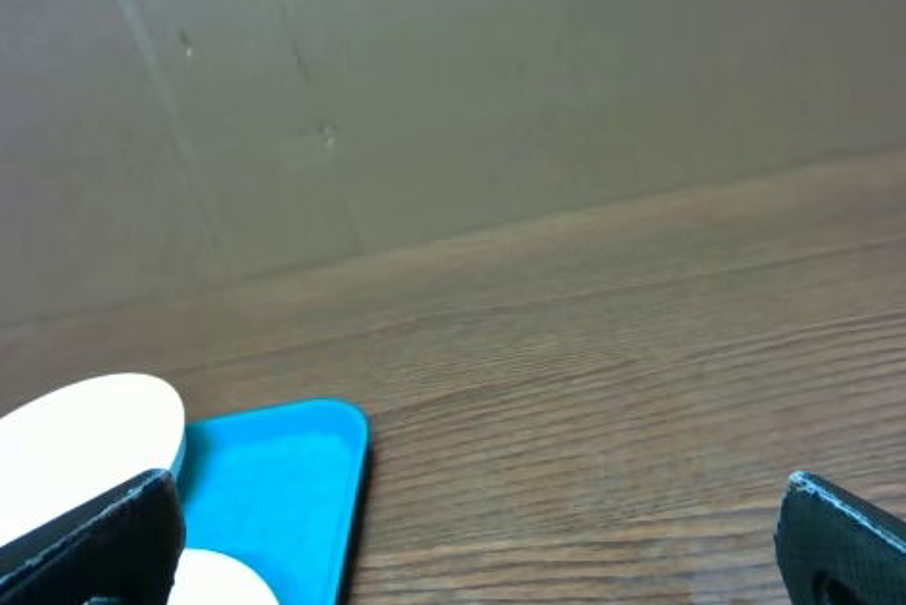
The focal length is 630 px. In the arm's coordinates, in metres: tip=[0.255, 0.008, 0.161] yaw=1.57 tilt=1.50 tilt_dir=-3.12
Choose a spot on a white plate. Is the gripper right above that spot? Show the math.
White plate: at (43, 452)
Going straight down, the gripper lands: below the picture
Error right in the picture ≈ -0.339 m
Error up in the picture ≈ 0.239 m
Picture right, in the arm's axes = (cos(yaw), sin(yaw)) = (cos(1.57), sin(1.57)) = (0.001, 1.000)
Picture up, in the arm's axes = (-sin(yaw), cos(yaw)) = (-1.000, 0.001)
Move = error right × picture right + error up × picture up = -0.339 × (0.001, 1.000) + 0.239 × (-1.000, 0.001) = (-0.239, -0.339) m
Goal = tip + move = (0.255, 0.008) + (-0.239, -0.339) = (0.016, -0.331) m
Distance to move = √((-0.239)² + (-0.339)²) = 0.415 m
Lined up (within 0.02 m)? 0.415 ≥ 0.02, so no
